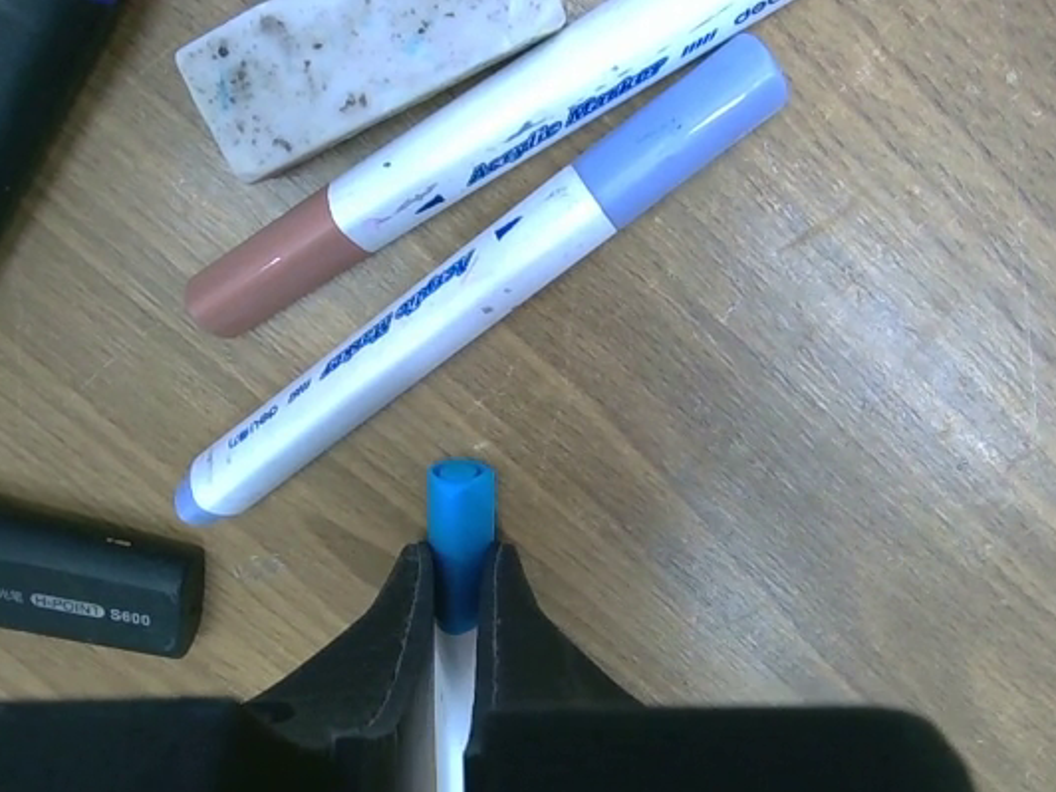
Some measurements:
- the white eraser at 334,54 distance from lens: 11.0 cm
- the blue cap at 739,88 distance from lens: 10.8 cm
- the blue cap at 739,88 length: 3.0 cm
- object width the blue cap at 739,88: 1.2 cm
